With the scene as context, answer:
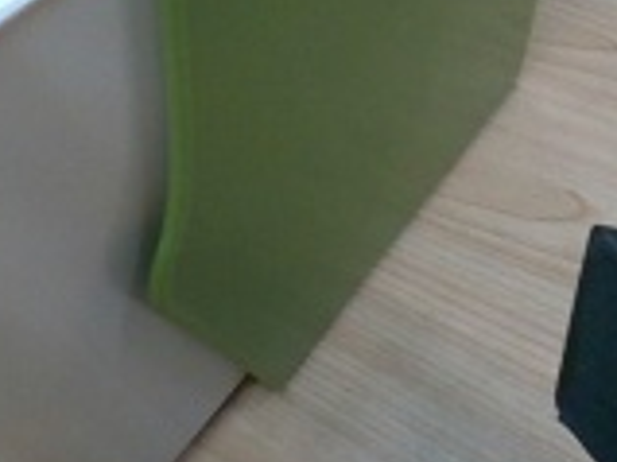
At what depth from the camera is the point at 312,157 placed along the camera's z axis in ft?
0.464

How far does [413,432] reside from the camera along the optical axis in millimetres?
177

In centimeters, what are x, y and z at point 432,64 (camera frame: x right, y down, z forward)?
(2.4, -3.3, 17.6)

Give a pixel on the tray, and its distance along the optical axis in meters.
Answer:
(1, 293), 0.083 meters

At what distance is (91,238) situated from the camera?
9.2cm

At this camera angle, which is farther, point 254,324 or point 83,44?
point 254,324

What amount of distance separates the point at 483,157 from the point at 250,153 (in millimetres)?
119

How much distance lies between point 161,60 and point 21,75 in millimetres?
26

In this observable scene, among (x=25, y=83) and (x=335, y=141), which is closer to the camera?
(x=25, y=83)

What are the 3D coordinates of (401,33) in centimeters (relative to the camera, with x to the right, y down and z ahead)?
(1.5, -3.5, 15.3)

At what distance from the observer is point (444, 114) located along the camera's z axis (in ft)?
0.647

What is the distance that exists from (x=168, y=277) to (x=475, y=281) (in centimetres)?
11.1

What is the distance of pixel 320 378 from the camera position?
0.604 feet

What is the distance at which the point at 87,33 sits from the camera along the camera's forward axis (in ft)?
0.250

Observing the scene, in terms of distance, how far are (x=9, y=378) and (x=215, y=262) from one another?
0.135ft

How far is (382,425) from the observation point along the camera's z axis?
17.7 cm

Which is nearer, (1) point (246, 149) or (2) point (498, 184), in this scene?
(1) point (246, 149)

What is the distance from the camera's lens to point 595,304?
97 millimetres
